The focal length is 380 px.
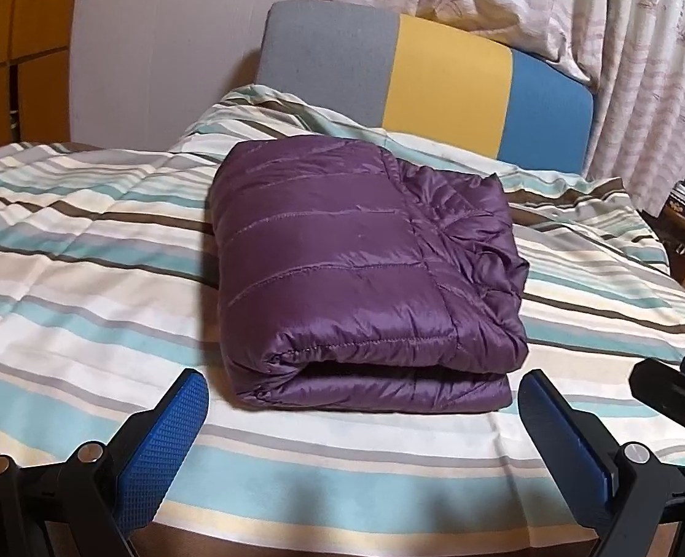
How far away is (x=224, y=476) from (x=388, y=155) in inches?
13.51

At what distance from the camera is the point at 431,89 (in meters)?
0.980

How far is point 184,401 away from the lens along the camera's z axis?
9.7cm

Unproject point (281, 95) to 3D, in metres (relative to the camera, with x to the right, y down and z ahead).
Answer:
(-0.169, -0.490, 0.935)

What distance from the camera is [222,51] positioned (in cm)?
115.8

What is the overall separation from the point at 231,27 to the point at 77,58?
729mm

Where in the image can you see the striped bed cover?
[26, 288]

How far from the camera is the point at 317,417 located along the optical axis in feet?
0.810

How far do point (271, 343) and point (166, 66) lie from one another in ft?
4.721

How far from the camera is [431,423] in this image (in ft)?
0.855

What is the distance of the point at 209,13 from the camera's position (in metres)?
1.067

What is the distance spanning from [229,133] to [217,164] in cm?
21.5

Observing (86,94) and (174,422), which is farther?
(86,94)

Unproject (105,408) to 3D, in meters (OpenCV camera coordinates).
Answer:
(-0.161, 0.088, 0.210)

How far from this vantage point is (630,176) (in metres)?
1.202

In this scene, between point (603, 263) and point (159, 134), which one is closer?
point (603, 263)

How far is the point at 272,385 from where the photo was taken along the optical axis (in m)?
0.220

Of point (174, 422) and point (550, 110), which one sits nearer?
point (174, 422)
